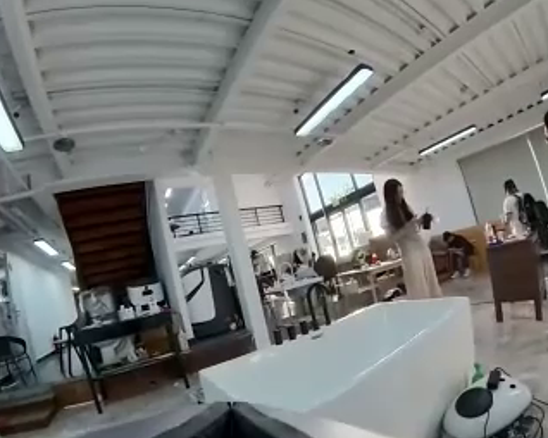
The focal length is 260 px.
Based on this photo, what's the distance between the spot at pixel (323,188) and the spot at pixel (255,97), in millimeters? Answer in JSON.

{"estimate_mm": 2792}

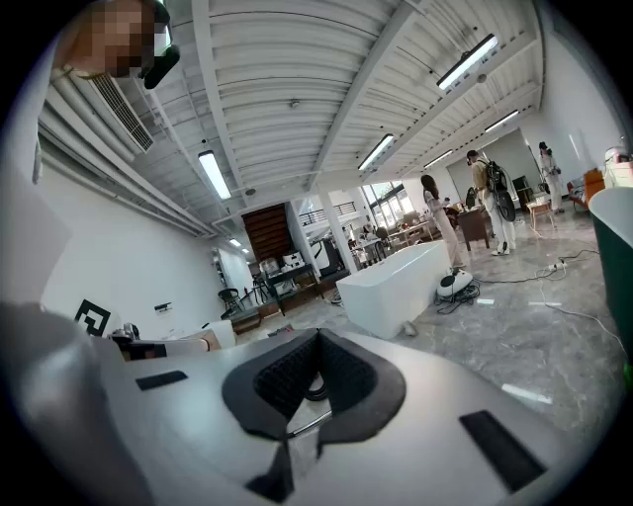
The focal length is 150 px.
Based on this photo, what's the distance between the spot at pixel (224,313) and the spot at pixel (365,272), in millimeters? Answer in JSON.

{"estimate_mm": 3835}

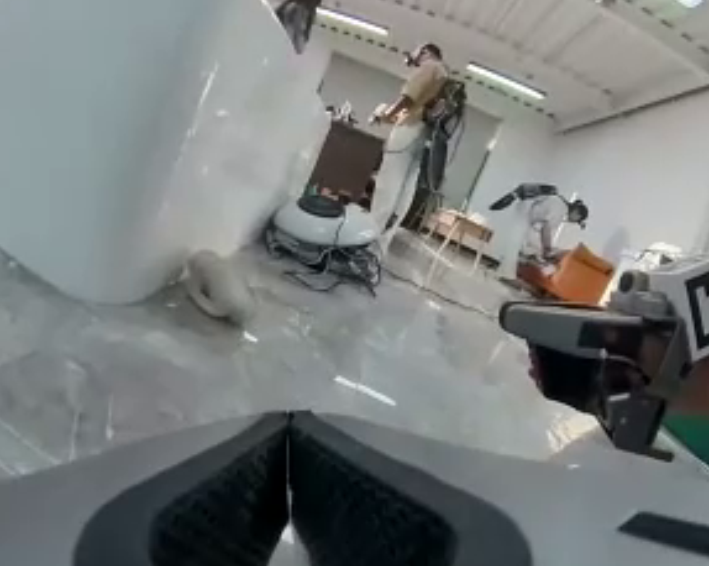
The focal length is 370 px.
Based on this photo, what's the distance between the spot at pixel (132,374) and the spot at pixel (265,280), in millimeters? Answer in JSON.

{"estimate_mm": 555}

